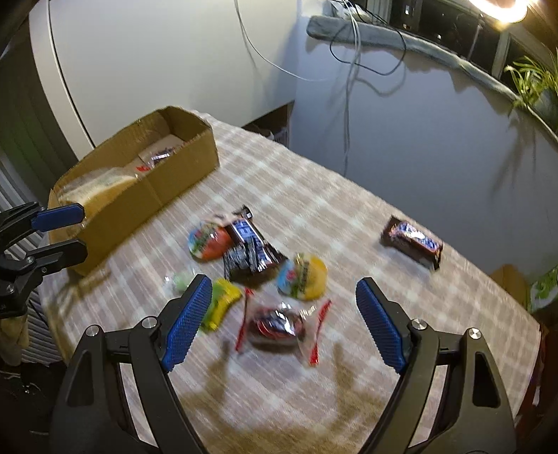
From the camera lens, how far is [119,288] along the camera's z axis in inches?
7.59

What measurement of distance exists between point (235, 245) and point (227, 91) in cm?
45.8

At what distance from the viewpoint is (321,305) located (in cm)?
19.2

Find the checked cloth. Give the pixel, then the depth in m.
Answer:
[352, 216], 0.246 m

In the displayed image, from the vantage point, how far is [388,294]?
19.3cm

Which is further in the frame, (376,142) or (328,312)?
(376,142)

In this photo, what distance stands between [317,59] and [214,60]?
1.080ft

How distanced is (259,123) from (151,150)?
56.7cm

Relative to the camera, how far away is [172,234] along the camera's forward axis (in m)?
0.236

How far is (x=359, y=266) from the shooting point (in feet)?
0.695

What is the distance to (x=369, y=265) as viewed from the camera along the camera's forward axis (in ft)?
0.694

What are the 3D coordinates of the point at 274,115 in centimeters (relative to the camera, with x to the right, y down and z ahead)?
(-1.9, -42.6, 76.3)

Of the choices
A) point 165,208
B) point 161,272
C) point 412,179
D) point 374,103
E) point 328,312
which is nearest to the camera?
point 328,312

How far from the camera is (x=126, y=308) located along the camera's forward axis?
18.1 cm

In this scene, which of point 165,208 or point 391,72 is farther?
point 391,72

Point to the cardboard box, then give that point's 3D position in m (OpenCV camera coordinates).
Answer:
(157, 188), at (-0.145, -0.044, 0.229)

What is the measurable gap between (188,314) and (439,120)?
0.641m

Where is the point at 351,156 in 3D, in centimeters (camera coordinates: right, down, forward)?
(25.3, -24.4, 70.2)

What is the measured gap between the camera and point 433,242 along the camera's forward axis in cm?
20.0
